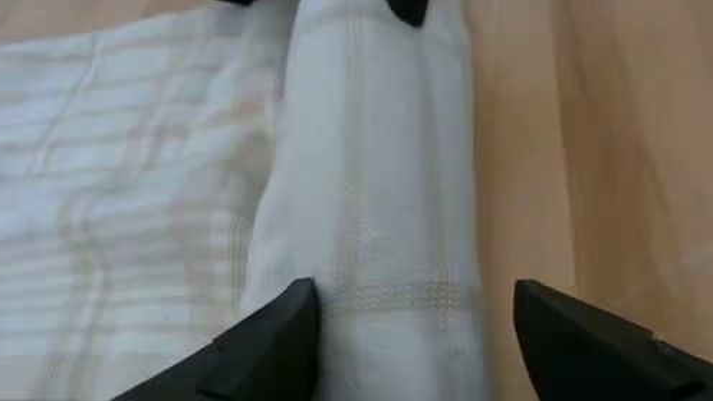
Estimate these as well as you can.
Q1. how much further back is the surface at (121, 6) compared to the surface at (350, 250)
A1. 19.3 centimetres.

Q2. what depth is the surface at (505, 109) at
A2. 17.0 centimetres.

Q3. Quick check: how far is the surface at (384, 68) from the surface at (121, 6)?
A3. 24.4 centimetres.

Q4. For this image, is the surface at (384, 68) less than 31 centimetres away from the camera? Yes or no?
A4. Yes.

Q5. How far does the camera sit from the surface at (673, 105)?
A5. 15.1 centimetres.

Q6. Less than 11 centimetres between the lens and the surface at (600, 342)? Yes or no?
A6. Yes.

